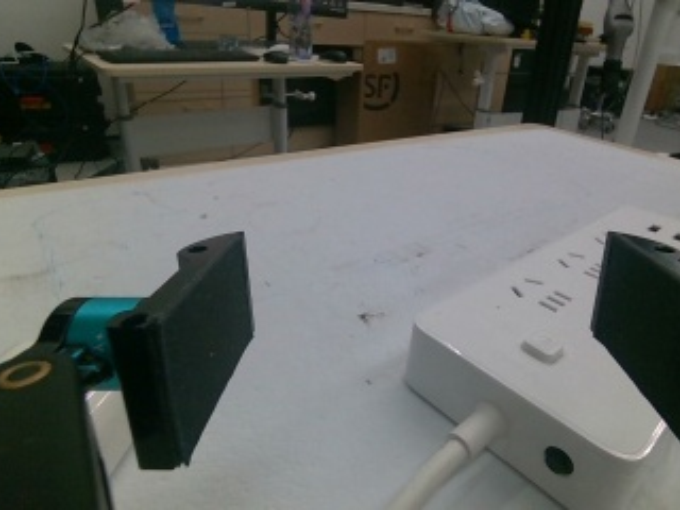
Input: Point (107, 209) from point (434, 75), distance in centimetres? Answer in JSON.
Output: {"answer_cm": 271.1}
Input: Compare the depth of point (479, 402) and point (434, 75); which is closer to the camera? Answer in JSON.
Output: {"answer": "point (479, 402)"}
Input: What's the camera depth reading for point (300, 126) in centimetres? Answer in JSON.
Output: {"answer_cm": 272.8}
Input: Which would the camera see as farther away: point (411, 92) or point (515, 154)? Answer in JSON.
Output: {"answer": "point (411, 92)"}
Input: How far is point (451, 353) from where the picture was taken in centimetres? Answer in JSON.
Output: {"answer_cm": 15.8}
